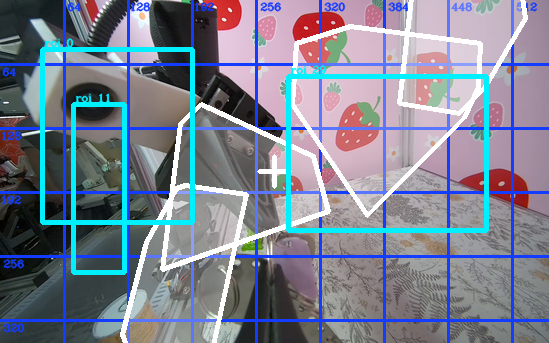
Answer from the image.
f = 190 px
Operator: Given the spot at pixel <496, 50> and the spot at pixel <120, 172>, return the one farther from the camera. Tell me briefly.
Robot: the spot at pixel <120, 172>
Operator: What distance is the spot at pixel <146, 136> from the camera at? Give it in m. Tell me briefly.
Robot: Roughly 0.134 m from the viewpoint.
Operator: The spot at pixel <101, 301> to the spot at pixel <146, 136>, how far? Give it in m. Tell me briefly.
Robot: I get 0.522 m.
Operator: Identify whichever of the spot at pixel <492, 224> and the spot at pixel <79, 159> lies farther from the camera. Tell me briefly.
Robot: The spot at pixel <79, 159>.
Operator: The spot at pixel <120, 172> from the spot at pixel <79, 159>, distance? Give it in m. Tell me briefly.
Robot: 0.211 m
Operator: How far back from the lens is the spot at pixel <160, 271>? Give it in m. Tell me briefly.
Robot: It's about 0.472 m away.
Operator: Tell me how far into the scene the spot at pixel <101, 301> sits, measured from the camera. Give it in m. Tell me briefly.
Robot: About 0.436 m from the camera.
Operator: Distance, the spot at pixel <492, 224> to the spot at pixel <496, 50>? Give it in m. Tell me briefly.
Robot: The distance is about 0.385 m.
